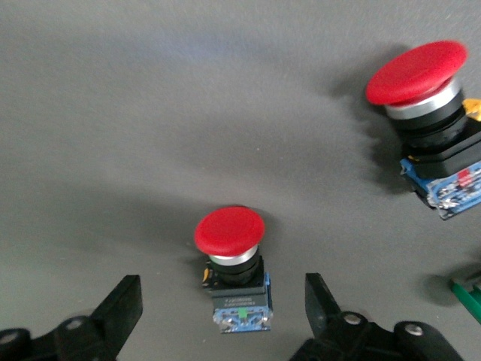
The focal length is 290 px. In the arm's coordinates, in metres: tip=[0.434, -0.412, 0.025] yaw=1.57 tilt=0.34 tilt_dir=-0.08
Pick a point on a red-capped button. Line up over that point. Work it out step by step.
Red-capped button: at (234, 269)
Where the gripper would land: (224, 291)
Error right in the image ≈ 0.006 m
Error up in the image ≈ 0.016 m
Image right, in the arm's axes = (cos(yaw), sin(yaw)) = (cos(1.57), sin(1.57)) = (0.001, 1.000)
Image up, in the arm's axes = (-sin(yaw), cos(yaw)) = (-1.000, 0.001)
Move = error right * image right + error up * image up = 0.006 * (0.001, 1.000) + 0.016 * (-1.000, 0.001) = (-0.016, 0.006) m
Goal = tip + move = (0.434, -0.412) + (-0.016, 0.006) = (0.418, -0.406) m
Distance to move = sqrt((-0.016)^2 + 0.006^2) = 0.017 m
Lined up before the move (within 0.02 m)? 0.017 < 0.02, so yes
